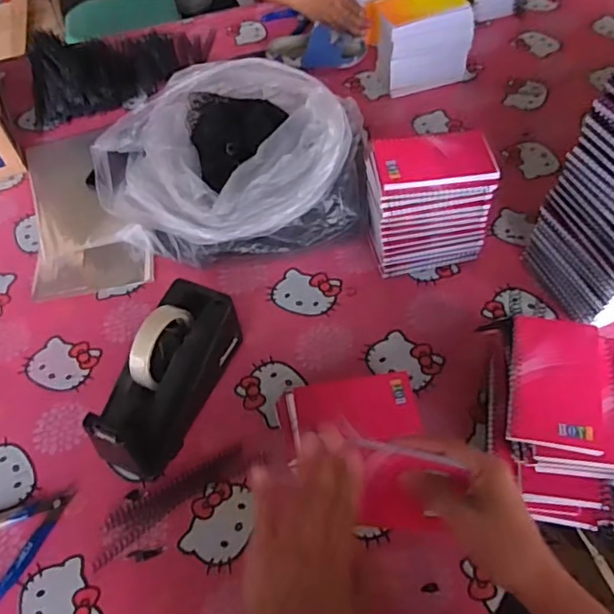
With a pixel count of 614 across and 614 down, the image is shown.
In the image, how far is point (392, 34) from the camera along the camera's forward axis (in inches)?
35.88

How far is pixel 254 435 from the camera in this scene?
64.6 cm

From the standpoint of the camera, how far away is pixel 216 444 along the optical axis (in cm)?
64.3

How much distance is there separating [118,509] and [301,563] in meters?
0.27

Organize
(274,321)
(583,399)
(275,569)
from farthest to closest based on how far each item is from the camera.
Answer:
(274,321) → (583,399) → (275,569)

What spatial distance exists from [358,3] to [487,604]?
3.225ft

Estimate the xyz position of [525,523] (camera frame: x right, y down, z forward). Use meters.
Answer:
(0.161, 0.160, 0.422)

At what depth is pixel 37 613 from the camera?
1.822 feet

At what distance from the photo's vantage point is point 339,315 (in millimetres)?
735

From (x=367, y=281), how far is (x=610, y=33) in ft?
2.48

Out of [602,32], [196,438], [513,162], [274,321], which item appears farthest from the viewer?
[602,32]

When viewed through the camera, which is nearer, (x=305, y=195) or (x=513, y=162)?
(x=305, y=195)

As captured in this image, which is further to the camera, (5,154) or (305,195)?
(5,154)

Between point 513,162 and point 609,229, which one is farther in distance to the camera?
point 513,162

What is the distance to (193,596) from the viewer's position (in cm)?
55.5

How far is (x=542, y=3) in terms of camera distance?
3.709 ft

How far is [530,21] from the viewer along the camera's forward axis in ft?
3.63

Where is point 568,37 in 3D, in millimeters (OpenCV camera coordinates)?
(491, -506, 1074)

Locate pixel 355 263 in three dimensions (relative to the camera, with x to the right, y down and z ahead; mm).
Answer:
(66, -59, 776)

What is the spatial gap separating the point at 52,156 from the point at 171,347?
0.53 m

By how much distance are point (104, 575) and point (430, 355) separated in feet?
1.41

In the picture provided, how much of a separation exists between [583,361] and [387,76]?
63.6 cm

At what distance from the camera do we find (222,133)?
72.0 cm
